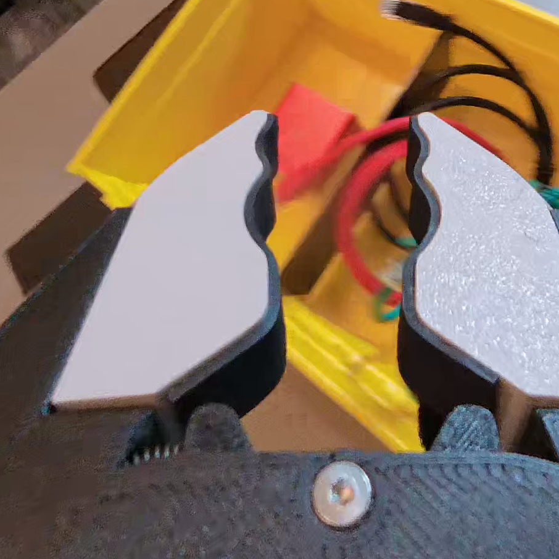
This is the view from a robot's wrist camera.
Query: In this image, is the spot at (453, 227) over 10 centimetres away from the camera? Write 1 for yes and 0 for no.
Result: 0
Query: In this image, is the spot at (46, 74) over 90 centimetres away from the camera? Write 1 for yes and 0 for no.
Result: 0
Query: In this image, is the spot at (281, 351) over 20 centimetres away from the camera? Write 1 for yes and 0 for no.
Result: 0
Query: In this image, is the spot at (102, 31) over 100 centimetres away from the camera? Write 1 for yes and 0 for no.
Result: 0
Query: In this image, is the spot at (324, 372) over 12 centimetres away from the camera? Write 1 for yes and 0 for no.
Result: 1
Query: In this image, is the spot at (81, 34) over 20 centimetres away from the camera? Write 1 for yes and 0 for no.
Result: 1
